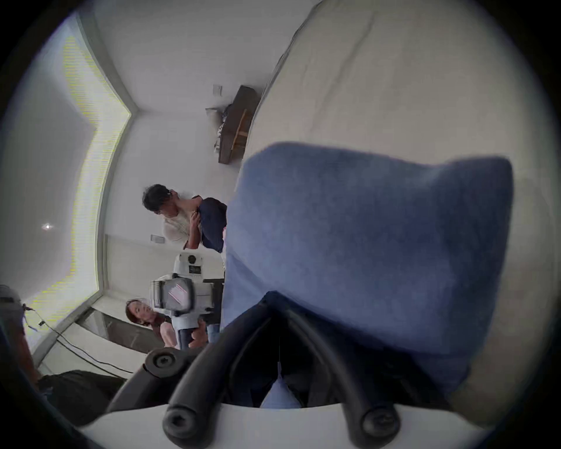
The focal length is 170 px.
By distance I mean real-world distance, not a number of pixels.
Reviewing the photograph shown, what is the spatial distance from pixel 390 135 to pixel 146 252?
2.581m

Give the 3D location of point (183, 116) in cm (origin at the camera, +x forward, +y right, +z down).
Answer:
(183.0, -141.4, -159.0)

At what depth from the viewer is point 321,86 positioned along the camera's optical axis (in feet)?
0.526

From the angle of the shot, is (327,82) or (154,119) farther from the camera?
(154,119)

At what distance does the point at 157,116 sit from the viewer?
67.14 inches

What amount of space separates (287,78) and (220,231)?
933mm

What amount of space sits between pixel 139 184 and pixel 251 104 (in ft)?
6.343

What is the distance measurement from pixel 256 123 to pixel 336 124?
0.831 metres

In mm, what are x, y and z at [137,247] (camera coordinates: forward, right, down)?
(1729, -1968, 314)

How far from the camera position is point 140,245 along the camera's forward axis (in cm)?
174.6

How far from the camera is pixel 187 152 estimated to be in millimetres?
1981

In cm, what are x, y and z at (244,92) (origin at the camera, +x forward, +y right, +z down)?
(128.2, -35.0, -130.5)

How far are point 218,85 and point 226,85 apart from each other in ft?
0.332

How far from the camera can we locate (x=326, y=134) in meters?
0.135

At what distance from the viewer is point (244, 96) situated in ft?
4.215

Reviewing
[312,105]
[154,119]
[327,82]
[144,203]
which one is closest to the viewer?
[327,82]

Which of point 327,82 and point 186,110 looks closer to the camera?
point 327,82

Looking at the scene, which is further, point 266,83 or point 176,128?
point 176,128

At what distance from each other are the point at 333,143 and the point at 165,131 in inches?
108.29

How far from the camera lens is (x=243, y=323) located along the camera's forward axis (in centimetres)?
7.0

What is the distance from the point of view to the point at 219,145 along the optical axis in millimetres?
1644

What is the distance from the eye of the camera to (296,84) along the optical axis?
27.1 centimetres

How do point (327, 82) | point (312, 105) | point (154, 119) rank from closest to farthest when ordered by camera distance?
1. point (327, 82)
2. point (312, 105)
3. point (154, 119)
